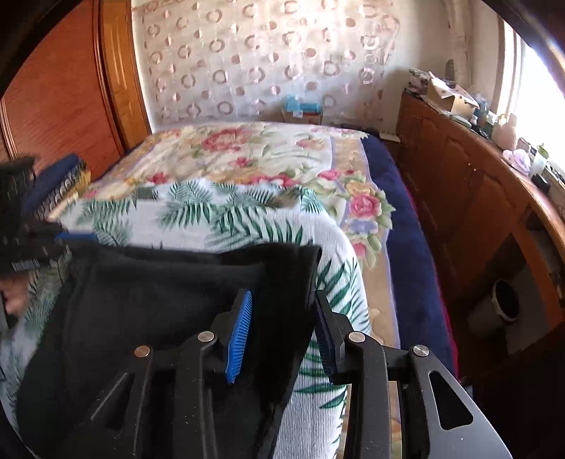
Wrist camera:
[INFO] the surface at (348, 127) or the surface at (125, 193) in front: The surface at (125, 193).
[INFO] the surface at (160, 121) camera depth: 1.8m.
[INFO] camera range to the surface at (337, 87): 1.4m.
[INFO] the surface at (131, 85) z-depth: 1.3m.
[INFO] farther from lens, the surface at (239, 88) or the surface at (313, 427): The surface at (239, 88).
